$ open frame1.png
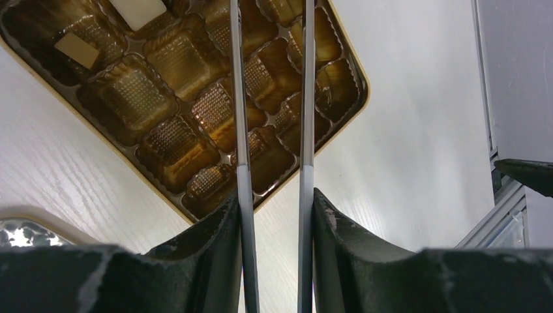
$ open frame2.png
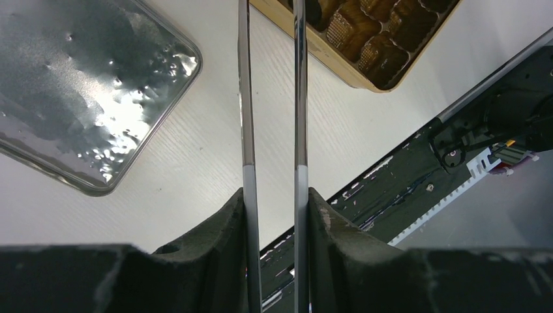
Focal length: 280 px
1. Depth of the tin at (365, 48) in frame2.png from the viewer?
roughly 28.9cm
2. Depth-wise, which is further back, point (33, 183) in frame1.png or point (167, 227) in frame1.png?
point (167, 227) in frame1.png
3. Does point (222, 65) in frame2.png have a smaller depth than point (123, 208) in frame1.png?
no
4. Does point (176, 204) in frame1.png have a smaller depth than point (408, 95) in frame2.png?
yes
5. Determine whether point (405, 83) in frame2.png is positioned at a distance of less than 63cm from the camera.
yes
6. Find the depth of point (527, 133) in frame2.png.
roughly 30.9cm
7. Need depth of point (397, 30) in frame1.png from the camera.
roughly 31.4cm
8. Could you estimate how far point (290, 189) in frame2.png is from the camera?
roughly 34.6cm
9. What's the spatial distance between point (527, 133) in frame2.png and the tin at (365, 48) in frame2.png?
roughly 20.6cm
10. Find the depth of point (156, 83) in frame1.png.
roughly 20.0cm
